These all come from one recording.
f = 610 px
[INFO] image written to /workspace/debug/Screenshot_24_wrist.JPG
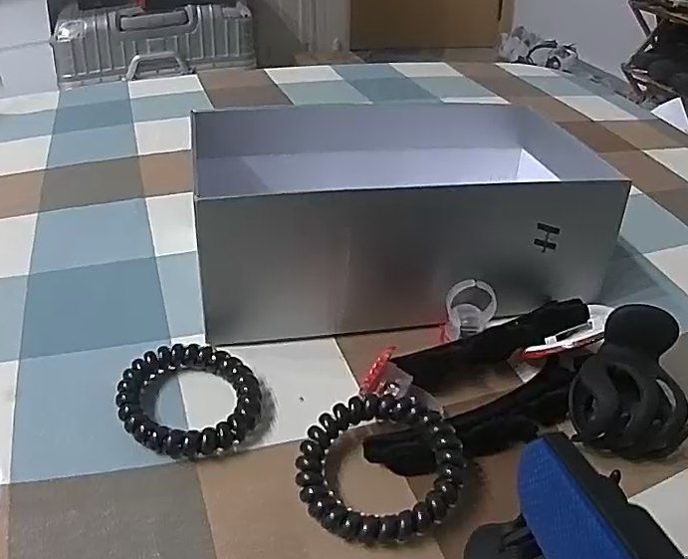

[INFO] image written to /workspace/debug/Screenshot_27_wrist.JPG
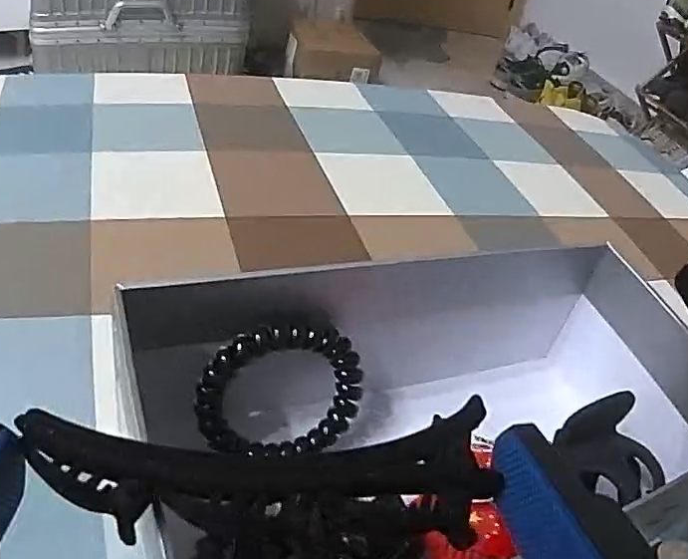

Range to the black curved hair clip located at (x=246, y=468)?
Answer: Maybe 0.101 metres.
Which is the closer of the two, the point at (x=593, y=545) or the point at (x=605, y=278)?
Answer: Going with the point at (x=593, y=545).
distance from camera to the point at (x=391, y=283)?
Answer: Estimated at 0.186 metres.
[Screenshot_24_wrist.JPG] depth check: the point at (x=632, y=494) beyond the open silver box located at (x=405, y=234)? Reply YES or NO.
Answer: NO
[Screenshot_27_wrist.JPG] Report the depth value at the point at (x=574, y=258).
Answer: 0.216 metres, roughly.
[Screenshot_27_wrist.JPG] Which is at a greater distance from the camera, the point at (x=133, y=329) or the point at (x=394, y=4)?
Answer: The point at (x=394, y=4).
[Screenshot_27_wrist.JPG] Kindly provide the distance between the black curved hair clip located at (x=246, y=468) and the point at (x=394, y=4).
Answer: roughly 2.197 metres
